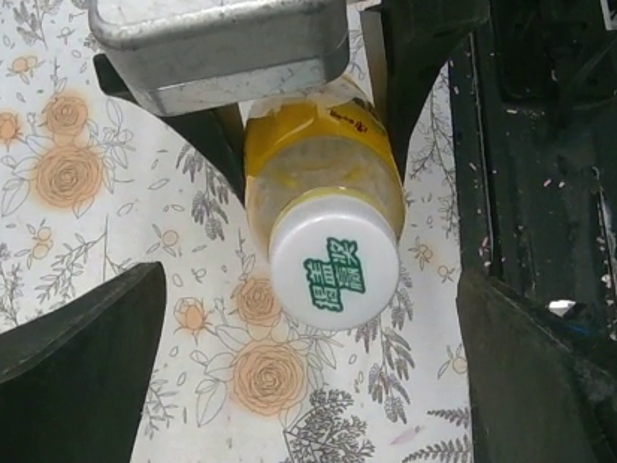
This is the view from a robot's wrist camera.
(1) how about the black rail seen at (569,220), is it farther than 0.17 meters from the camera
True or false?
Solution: True.
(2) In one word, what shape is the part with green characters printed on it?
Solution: Round
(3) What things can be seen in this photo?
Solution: A bottle, dark gripper parts, a silvery metal block, a flower-patterned surface and a dark area on the right.
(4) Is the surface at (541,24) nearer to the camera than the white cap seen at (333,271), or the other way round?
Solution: white cap seen at (333,271)
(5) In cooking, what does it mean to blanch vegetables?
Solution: Boil them briefly, then cool them quickly
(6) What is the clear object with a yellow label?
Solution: It is a plastic bottle.
